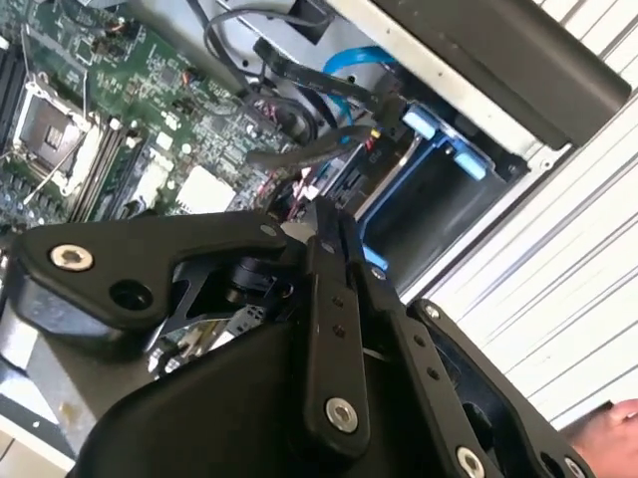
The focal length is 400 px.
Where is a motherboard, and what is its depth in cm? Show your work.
Location: (118, 129)
Edges: (145, 26), (145, 209)
Size in pixels = 209 - 26 = 183 px
Real size ≈ 16.4 cm
Distance from the camera = focal length × real size / size in pixels = 400 × 16.4 / 183 = 35.8 cm
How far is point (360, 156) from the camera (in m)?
0.208
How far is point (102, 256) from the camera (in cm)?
7.5
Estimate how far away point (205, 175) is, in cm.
36.3
